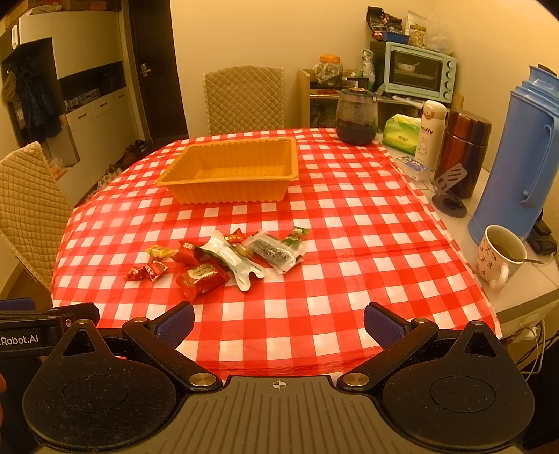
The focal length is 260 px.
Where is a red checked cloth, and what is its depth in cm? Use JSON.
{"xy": [377, 243], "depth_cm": 40.8}
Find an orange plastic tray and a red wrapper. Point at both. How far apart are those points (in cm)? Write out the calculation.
Orange plastic tray: at (257, 169), depth ≈ 61.2 cm
Red wrapper: at (206, 276), depth ≈ 33.8 cm
Difference in the image plane ≈ 22.5 cm
Depth difference = 61.2 − 33.8 = 27.4 cm
Total distance = √(difference in the image plane² + depth difference²) = √(22.5² + 27.4²) = 35.5 cm
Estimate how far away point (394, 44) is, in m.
0.947
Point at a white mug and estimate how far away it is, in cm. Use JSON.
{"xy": [499, 259], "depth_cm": 28.0}
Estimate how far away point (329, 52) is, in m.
1.244
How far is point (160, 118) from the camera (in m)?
2.929
